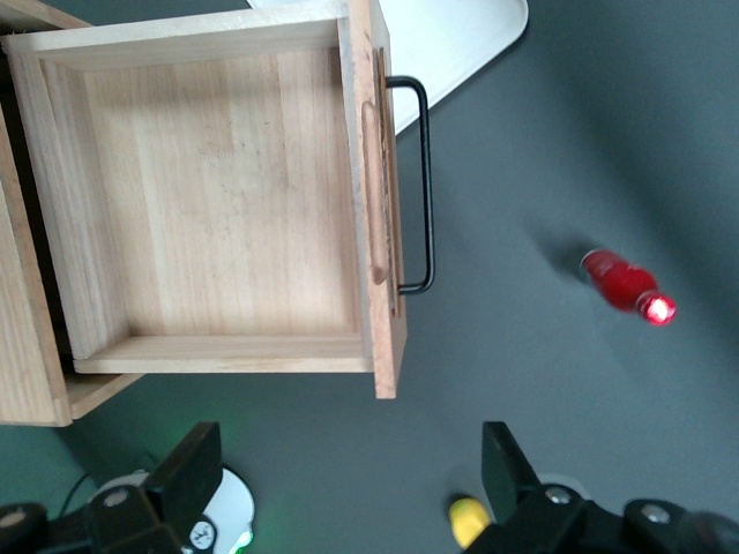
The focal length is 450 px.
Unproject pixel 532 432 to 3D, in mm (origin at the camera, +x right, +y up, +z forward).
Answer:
(232, -228, 651)

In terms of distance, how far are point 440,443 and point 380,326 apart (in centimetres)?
41.9

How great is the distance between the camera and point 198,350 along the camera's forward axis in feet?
1.382

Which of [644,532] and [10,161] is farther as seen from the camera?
[10,161]

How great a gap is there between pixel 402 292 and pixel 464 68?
1.143ft

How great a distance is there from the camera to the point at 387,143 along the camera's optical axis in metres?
0.338

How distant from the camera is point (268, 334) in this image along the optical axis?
453mm

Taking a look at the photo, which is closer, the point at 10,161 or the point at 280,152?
the point at 10,161

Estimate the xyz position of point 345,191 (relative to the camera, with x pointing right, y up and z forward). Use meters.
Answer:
(-0.027, 0.081, 0.415)

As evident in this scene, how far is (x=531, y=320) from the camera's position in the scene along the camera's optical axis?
615 mm

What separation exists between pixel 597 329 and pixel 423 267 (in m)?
0.252

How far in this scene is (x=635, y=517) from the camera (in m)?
0.088

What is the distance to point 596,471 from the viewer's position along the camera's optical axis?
0.648 m

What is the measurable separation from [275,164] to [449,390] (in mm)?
418

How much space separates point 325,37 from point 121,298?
0.330 m

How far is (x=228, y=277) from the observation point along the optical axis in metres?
0.449

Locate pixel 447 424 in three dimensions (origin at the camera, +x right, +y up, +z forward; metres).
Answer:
(0.109, -0.222, 0.672)

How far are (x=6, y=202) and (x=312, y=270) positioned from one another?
9.47 inches

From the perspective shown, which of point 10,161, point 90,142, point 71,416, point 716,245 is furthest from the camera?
point 716,245

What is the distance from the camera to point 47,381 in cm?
34.6

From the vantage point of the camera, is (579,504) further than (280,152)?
No

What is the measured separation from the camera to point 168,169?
1.428 ft

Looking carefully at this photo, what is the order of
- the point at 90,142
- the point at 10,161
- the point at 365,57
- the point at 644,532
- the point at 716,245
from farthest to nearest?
the point at 716,245
the point at 90,142
the point at 10,161
the point at 365,57
the point at 644,532
